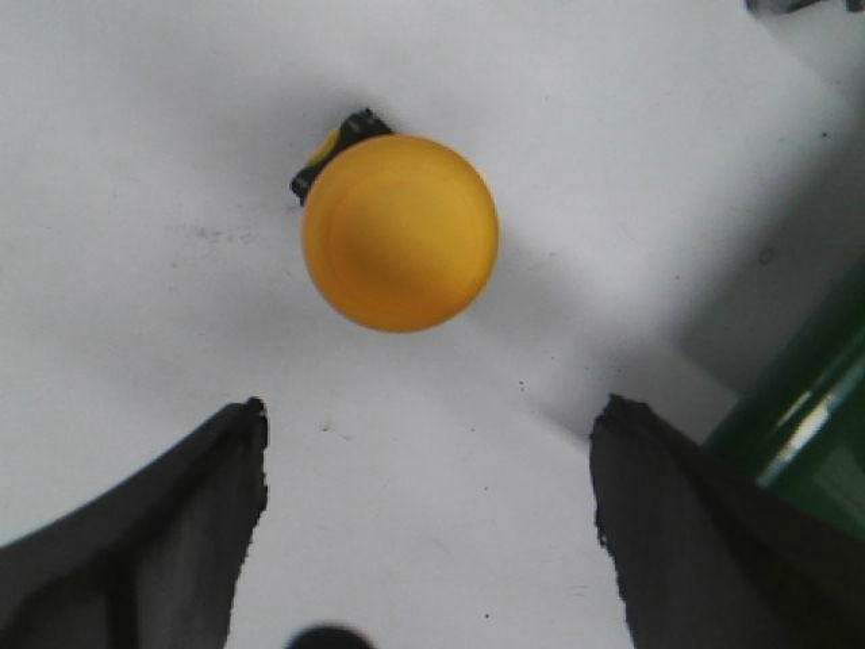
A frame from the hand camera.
[INFO] the yellow button at (399, 234) width (real): 0.04 m
